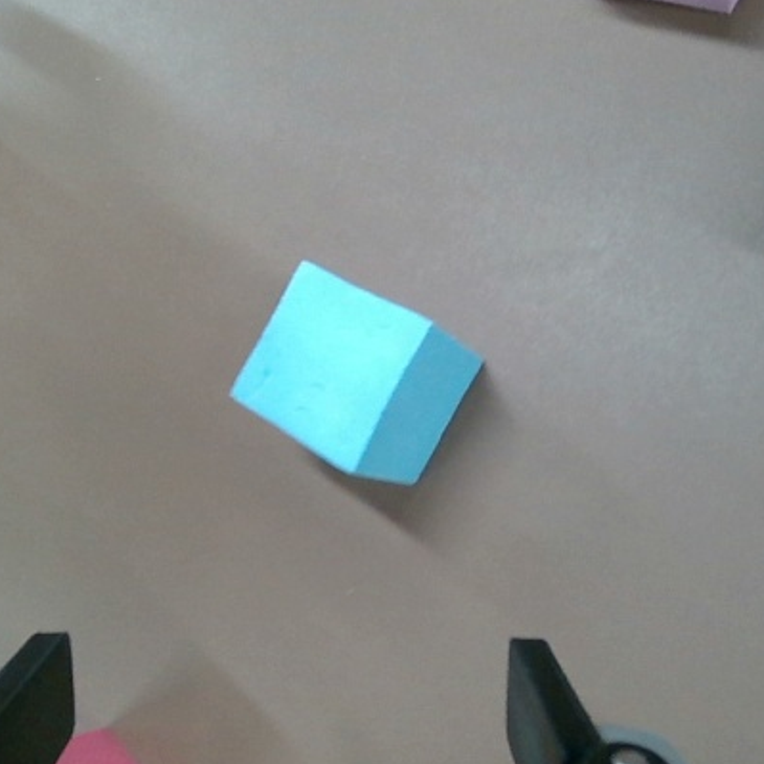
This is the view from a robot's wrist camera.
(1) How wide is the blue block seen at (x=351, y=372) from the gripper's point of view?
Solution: 8.2 cm
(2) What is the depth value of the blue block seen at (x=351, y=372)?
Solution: 26.5 cm
